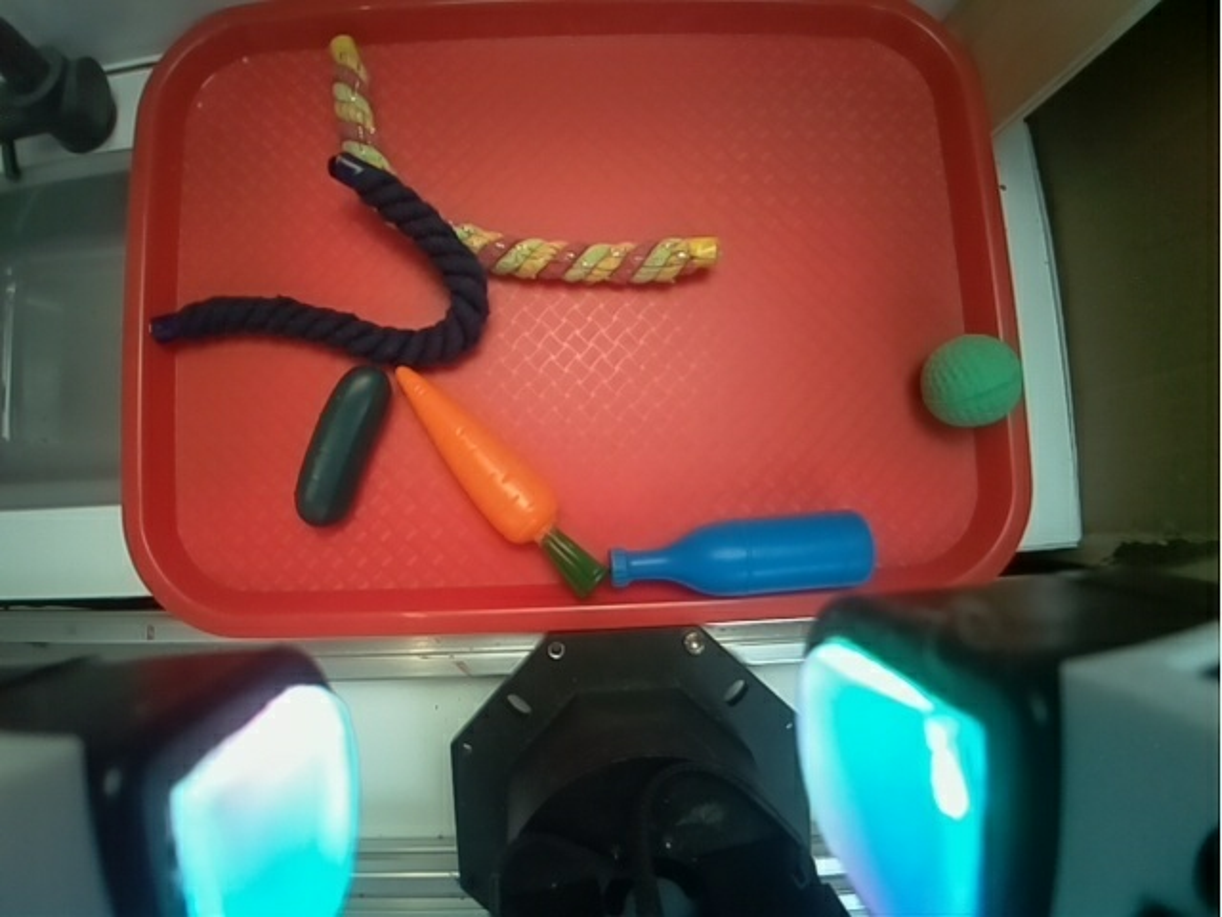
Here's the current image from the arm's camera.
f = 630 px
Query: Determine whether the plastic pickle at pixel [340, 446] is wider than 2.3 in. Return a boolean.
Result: false
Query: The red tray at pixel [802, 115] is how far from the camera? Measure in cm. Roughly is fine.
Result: 30
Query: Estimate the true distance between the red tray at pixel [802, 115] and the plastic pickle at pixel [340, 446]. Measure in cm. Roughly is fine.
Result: 27
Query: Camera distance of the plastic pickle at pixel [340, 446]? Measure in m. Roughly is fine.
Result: 0.26
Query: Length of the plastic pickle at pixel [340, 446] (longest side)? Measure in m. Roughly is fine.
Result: 0.07
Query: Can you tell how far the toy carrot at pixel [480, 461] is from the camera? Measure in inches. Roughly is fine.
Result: 10
